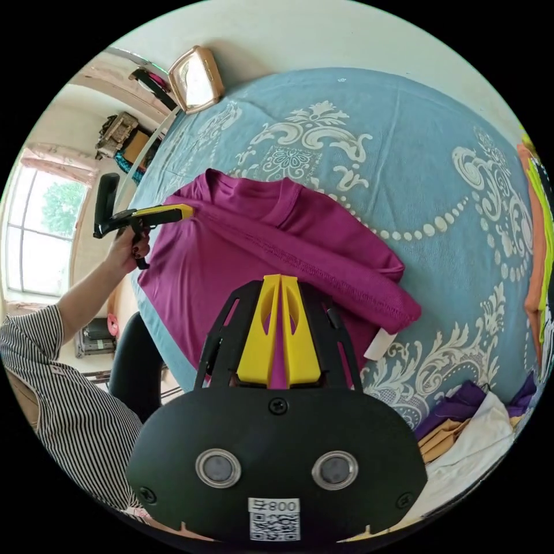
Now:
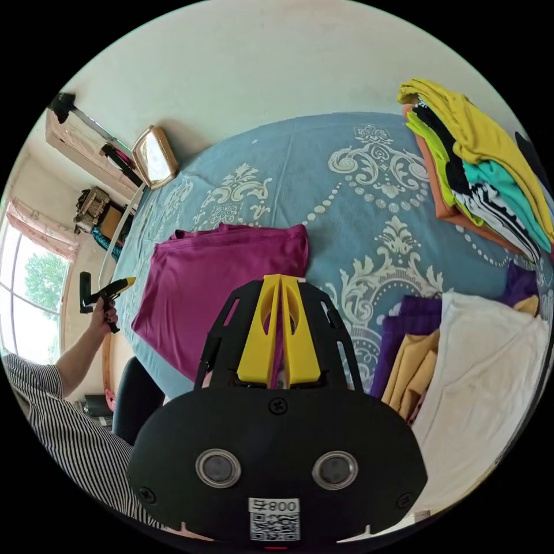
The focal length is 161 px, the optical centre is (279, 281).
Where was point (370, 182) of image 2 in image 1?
[494, 218]
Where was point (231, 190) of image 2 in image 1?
[302, 131]
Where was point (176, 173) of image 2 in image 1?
[220, 98]
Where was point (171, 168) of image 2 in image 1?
[215, 92]
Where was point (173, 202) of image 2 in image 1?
[211, 131]
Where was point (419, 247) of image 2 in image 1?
[501, 331]
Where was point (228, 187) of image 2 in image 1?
[298, 125]
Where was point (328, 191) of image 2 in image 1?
[453, 201]
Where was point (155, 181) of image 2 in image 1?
[192, 105]
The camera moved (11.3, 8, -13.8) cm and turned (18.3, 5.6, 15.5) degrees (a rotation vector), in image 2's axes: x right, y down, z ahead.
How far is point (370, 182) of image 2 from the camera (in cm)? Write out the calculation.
Same point in image 1: (494, 218)
Lens distortion: too large to triangulate
Depth ≈ 32.5 cm
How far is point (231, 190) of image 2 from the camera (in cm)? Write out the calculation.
Same point in image 1: (302, 131)
Lens distortion: too large to triangulate
Depth ≈ 52.6 cm
